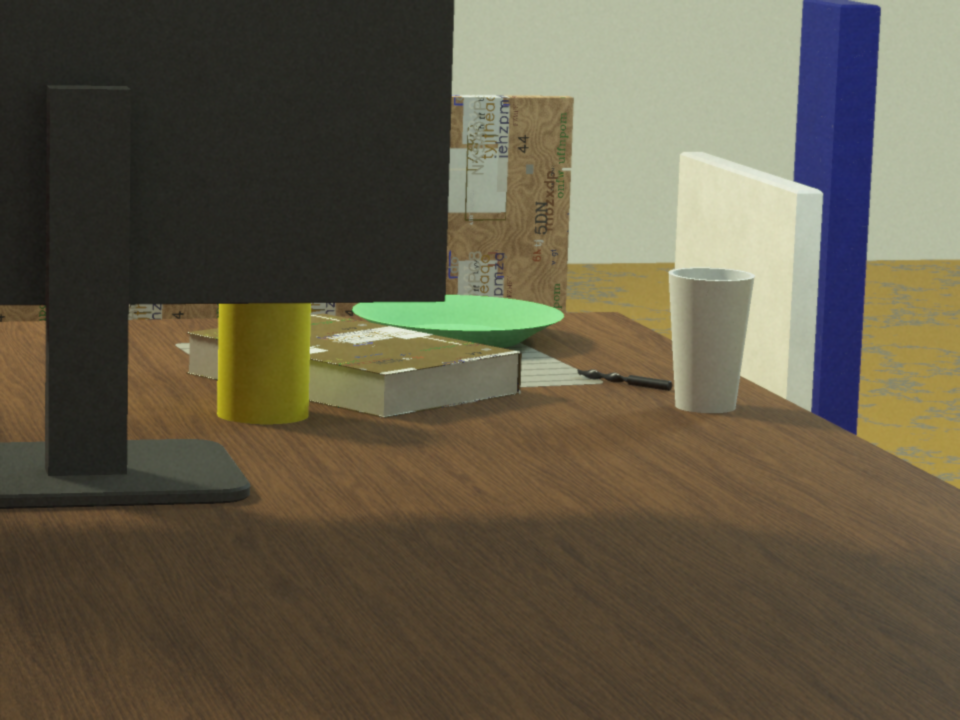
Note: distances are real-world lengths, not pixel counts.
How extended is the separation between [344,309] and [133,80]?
38.68 inches

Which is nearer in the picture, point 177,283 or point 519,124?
point 177,283

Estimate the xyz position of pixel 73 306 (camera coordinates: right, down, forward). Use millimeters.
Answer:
(-281, -37, 1976)

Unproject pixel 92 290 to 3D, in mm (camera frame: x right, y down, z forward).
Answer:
(-268, -48, 1977)

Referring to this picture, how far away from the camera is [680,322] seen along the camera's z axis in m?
2.331

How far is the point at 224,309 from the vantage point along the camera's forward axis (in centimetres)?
223.8

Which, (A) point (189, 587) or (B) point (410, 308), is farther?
(B) point (410, 308)

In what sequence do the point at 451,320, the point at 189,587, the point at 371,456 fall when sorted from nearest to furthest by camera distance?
the point at 189,587 < the point at 371,456 < the point at 451,320

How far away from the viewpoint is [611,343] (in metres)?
2.645

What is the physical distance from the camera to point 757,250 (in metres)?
3.836

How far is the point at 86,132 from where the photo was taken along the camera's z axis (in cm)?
195.6

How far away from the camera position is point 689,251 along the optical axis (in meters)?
4.085

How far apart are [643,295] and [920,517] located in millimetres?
4797

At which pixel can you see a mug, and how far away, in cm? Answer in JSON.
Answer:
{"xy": [264, 362], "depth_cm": 222.9}

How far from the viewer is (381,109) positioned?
203.0cm

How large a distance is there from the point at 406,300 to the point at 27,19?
0.335 metres

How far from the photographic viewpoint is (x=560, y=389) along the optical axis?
2.418m

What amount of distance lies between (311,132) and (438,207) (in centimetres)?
10.8
